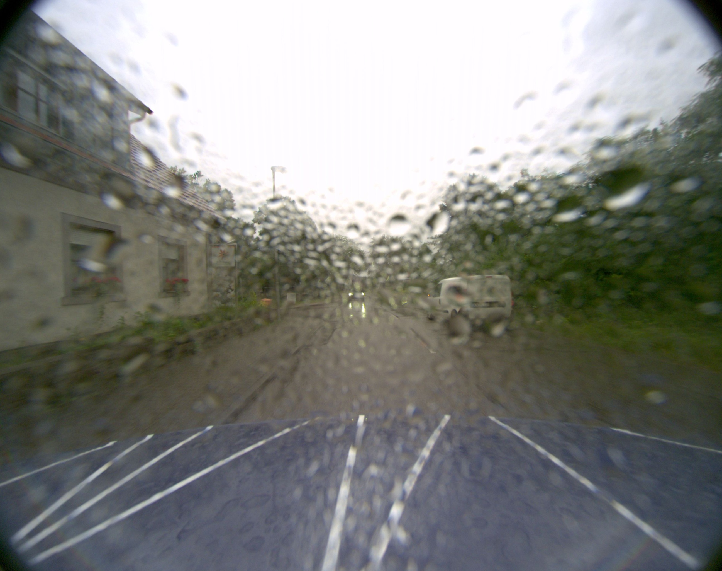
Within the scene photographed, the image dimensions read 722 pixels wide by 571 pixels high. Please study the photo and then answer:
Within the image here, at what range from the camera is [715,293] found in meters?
5.07

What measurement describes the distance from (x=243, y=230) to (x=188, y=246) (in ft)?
75.8

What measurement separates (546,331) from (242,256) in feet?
99.5

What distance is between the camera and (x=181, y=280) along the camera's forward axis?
8445 millimetres

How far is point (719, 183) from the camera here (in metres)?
5.93

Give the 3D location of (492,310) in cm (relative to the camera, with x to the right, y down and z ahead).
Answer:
(399, 69, 780)

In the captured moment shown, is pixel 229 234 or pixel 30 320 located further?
pixel 229 234

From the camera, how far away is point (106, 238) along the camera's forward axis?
602 cm

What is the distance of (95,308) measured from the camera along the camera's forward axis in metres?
5.62

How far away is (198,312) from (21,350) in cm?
481

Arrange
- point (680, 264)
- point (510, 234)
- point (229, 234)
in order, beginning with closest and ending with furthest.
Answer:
point (680, 264) < point (510, 234) < point (229, 234)

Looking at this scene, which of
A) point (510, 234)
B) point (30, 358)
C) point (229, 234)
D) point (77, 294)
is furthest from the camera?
point (229, 234)

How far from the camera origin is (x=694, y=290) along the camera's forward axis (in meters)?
5.71

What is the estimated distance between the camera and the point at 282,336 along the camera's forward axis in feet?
27.0

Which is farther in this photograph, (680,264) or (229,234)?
(229,234)

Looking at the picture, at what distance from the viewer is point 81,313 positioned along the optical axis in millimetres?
5415

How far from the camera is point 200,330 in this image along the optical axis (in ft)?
23.4

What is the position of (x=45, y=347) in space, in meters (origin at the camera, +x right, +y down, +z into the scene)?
(-6.00, 1.12, 4.80)

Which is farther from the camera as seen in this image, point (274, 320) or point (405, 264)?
point (405, 264)

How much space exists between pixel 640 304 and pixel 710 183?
4094 millimetres

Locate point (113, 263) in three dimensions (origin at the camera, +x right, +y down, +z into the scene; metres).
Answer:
(-6.01, -0.60, 6.11)

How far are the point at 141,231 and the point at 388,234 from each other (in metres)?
57.3

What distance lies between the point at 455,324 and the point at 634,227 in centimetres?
509
